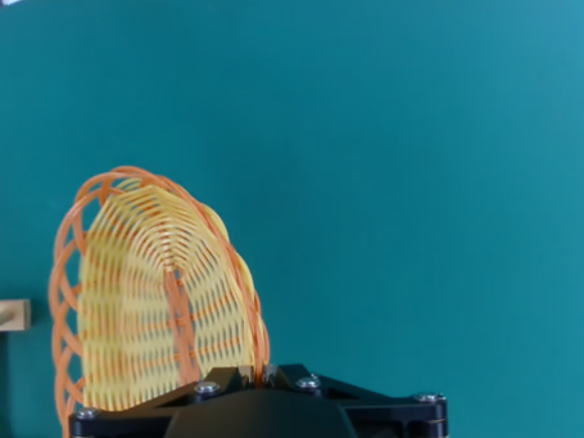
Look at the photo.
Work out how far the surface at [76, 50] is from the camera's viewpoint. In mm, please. 438
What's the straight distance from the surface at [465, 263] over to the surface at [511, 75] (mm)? 157
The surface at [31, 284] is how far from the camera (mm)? 432
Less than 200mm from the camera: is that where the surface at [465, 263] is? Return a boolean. false
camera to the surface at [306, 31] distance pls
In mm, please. 460
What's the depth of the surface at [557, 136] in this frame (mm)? 484
